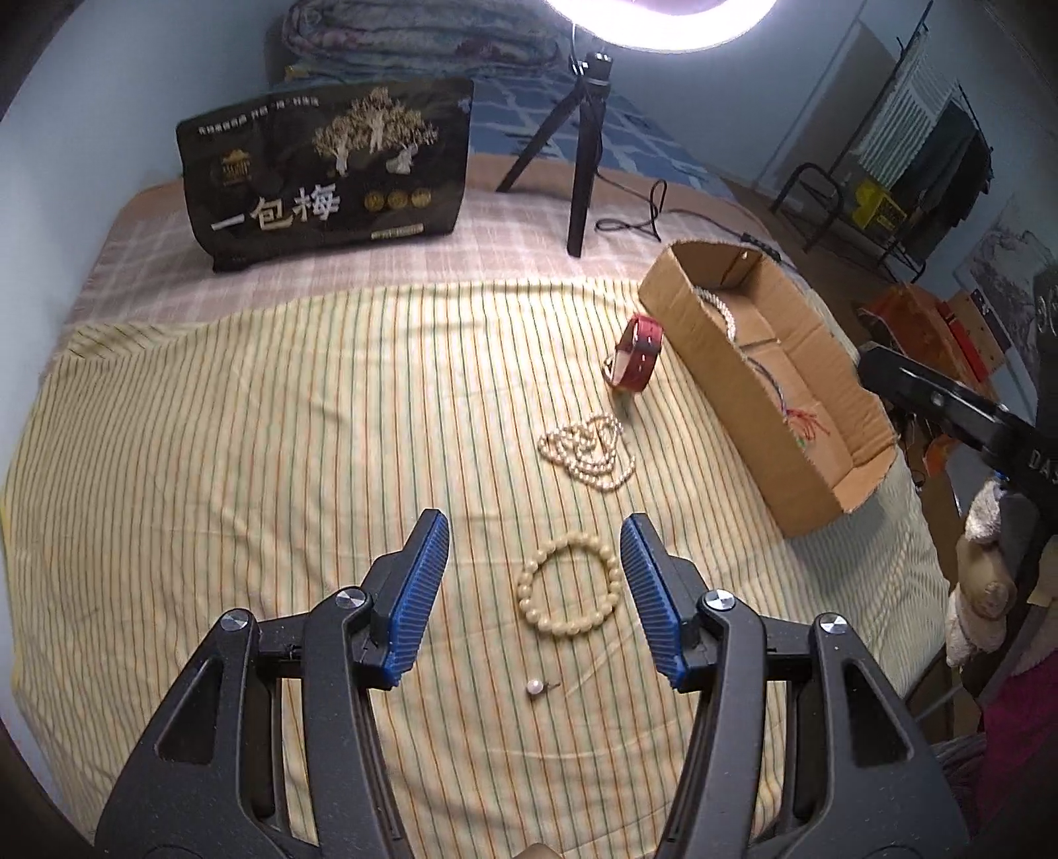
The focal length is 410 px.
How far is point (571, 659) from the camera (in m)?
0.192
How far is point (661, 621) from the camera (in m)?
0.077
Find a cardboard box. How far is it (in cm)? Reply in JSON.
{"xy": [810, 484], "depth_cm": 22.6}
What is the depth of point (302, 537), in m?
0.188
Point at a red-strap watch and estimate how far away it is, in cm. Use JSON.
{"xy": [641, 359], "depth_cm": 25.6}
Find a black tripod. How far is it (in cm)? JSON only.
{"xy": [589, 94], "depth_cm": 27.4}
